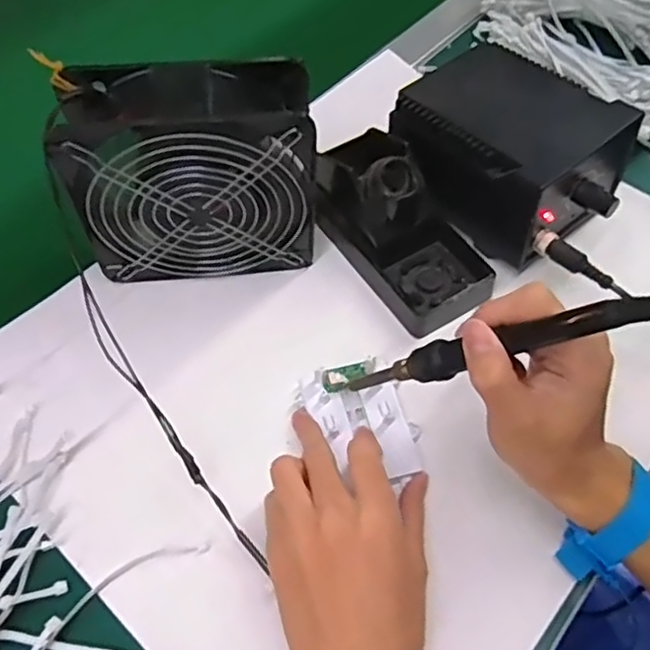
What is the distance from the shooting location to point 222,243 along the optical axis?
44.1 centimetres

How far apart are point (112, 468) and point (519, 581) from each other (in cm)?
25.0

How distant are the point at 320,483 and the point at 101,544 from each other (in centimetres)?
13.6

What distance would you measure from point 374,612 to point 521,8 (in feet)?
1.83

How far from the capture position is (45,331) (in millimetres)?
442

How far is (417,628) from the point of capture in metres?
0.32

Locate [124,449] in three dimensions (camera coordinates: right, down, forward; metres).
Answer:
(-0.124, 0.077, 0.404)

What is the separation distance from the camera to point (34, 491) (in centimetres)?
39.1

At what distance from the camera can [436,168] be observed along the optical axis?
47.0cm

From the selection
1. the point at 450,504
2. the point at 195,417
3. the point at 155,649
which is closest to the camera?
the point at 155,649

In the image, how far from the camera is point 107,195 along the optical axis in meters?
0.39

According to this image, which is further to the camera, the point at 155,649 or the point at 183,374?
the point at 183,374

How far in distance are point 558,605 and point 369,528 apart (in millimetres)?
128

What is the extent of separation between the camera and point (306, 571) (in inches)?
12.63

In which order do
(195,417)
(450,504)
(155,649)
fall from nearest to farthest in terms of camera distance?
(155,649) < (450,504) < (195,417)

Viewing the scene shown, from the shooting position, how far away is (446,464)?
400 millimetres

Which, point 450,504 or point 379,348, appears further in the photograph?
point 379,348

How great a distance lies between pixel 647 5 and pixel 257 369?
0.48 m

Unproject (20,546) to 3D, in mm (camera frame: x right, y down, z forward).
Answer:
(-169, 123, 363)

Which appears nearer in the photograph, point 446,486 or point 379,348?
point 446,486

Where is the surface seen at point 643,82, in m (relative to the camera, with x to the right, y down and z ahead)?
(0.270, -0.205, 0.543)

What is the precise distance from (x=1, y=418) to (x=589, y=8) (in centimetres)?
60.8

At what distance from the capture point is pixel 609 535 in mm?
344
